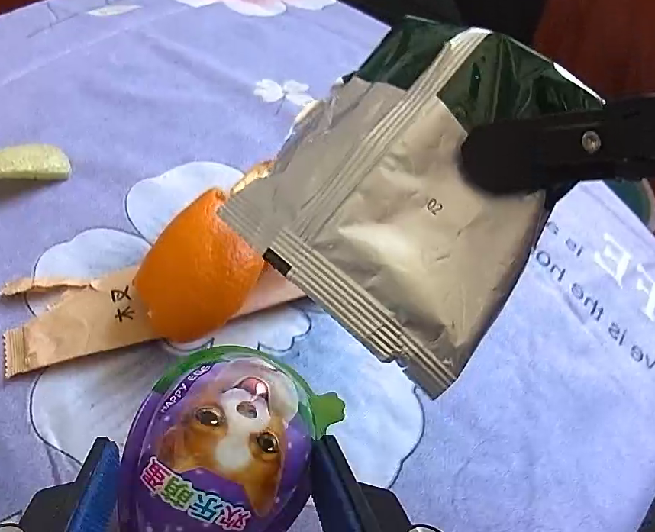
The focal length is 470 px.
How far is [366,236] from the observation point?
131mm

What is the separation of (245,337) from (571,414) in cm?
14.5

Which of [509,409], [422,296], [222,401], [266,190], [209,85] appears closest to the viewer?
[222,401]

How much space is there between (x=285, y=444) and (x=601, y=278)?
221 millimetres

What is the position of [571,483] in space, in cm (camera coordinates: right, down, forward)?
(10.6, 8.1, 15.9)

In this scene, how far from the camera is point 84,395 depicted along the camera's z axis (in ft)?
0.466

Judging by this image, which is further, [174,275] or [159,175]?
[159,175]

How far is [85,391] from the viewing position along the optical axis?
0.469 ft

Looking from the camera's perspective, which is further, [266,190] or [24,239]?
[24,239]

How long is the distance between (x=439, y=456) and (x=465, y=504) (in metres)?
0.020

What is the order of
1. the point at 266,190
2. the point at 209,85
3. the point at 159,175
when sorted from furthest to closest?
the point at 209,85 → the point at 159,175 → the point at 266,190

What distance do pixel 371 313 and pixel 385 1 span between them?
865 mm

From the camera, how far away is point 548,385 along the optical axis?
0.187 m

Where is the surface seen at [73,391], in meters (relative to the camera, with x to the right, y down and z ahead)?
(-0.088, 0.043, 0.142)

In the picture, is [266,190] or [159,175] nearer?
[266,190]

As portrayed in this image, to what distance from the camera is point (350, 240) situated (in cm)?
13.2

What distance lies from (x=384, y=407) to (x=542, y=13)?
2.350ft

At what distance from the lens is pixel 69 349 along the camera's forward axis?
147mm

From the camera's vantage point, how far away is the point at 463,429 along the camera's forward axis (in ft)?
0.545

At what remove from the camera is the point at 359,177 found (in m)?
0.134

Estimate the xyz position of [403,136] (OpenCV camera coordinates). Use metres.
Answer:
(0.023, -0.038, 0.133)

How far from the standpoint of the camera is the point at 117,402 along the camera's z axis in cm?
14.4

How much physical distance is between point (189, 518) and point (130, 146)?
19.6 cm
